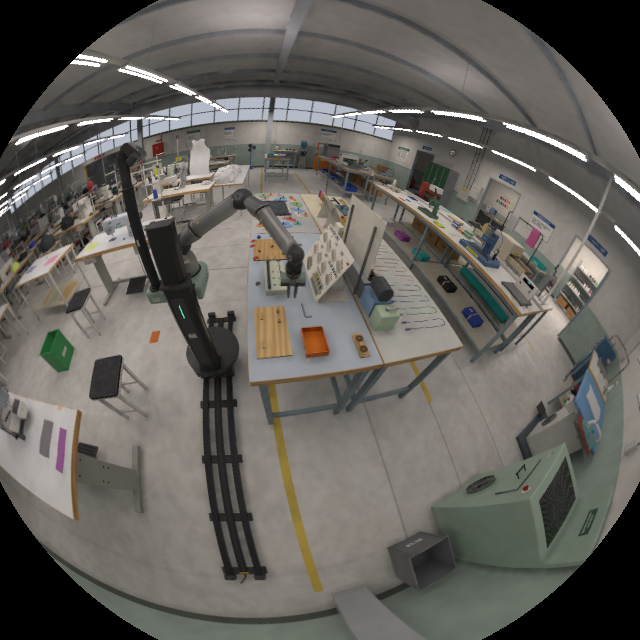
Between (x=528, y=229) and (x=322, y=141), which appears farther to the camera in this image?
(x=322, y=141)

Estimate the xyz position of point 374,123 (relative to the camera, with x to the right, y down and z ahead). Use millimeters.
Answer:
(2534, -9135, 6870)

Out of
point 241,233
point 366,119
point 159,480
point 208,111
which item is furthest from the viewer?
point 366,119

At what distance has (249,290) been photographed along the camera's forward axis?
1.112m

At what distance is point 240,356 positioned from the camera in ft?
5.578

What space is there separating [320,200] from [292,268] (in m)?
1.950

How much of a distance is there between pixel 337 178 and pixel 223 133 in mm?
5603

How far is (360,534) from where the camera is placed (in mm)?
895

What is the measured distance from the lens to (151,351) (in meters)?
1.542

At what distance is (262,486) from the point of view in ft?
3.501

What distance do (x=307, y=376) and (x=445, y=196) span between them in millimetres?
7629

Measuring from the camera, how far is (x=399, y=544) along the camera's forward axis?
803mm

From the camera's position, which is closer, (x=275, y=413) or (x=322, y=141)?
(x=275, y=413)

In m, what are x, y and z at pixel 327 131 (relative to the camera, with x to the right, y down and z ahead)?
(0.330, -8.285, 6.952)

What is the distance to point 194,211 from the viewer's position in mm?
3660

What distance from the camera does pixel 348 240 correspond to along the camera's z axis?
1.235 meters

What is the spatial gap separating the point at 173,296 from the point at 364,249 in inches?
37.77

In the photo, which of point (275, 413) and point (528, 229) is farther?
point (528, 229)

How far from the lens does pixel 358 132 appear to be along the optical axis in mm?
7095

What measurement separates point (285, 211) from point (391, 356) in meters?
1.713

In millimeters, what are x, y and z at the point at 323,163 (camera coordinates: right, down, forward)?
(152, -6795, 7681)

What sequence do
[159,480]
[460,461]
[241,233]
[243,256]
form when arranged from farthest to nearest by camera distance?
[241,233] > [243,256] > [460,461] > [159,480]

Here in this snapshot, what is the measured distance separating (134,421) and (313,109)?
11.001 metres
